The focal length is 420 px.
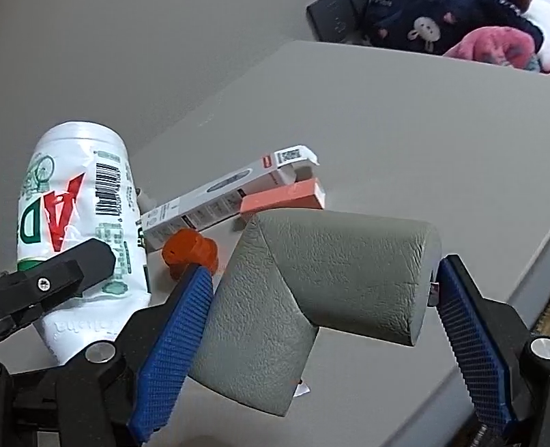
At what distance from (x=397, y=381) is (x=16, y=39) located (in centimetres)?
53.6

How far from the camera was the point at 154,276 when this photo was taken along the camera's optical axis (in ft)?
1.180

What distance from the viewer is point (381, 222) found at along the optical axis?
10.5cm

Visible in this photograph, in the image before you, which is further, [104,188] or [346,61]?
[346,61]

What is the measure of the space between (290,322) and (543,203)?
0.211 metres

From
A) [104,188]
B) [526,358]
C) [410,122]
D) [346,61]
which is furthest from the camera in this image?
[346,61]

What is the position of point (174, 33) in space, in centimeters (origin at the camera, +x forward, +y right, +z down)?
(52.1, -14.4, -25.3)

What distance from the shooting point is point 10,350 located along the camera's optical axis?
38.0 centimetres

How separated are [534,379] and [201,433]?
0.218 meters

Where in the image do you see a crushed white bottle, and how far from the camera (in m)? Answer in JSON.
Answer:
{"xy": [76, 207], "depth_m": 0.170}

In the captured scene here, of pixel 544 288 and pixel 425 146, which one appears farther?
pixel 425 146

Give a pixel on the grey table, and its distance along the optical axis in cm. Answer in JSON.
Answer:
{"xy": [426, 147], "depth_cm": 31.7}

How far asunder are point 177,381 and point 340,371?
6.14 inches

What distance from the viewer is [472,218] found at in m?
0.253

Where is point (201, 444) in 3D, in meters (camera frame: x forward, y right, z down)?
(0.228, -0.047, 0.136)

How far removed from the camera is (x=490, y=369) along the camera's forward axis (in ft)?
0.231

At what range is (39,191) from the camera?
0.558ft

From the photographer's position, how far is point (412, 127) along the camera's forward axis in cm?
34.1

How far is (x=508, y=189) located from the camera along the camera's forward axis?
252 millimetres
